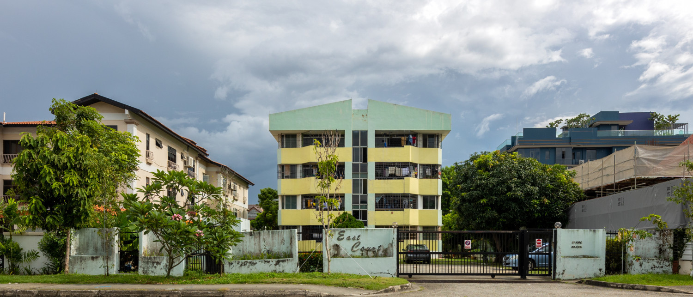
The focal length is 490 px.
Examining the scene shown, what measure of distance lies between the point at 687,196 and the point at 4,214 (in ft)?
77.8

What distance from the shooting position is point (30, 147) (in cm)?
1633

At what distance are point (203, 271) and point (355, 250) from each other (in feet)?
17.4

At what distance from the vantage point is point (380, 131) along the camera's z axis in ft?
131

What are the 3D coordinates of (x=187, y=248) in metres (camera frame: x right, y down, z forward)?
(-4.60, 2.90, 14.22)

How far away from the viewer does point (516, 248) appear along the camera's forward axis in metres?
22.4

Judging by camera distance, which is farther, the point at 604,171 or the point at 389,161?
the point at 389,161

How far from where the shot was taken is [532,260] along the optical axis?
18.4 m

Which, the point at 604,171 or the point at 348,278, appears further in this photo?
the point at 604,171

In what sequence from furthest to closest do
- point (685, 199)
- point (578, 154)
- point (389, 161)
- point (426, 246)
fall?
point (578, 154) → point (389, 161) → point (426, 246) → point (685, 199)

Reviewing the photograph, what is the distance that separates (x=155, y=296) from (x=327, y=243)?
5824 mm

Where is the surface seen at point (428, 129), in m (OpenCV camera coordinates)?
(6.54, -1.55, 39.25)

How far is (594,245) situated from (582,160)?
4525 cm

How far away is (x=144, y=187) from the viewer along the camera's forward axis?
14219 mm

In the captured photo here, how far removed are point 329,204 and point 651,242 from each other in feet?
38.2

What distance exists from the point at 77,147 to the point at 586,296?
16088 millimetres

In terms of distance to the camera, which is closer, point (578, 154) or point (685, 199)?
point (685, 199)

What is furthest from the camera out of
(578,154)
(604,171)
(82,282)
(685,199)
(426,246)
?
(578,154)

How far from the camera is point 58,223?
16.6 m

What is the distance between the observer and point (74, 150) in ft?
52.9

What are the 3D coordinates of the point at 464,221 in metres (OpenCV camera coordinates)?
(7.93, 4.89, 33.19)

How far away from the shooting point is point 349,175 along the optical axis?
39250 millimetres

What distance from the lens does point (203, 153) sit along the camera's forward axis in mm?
50781
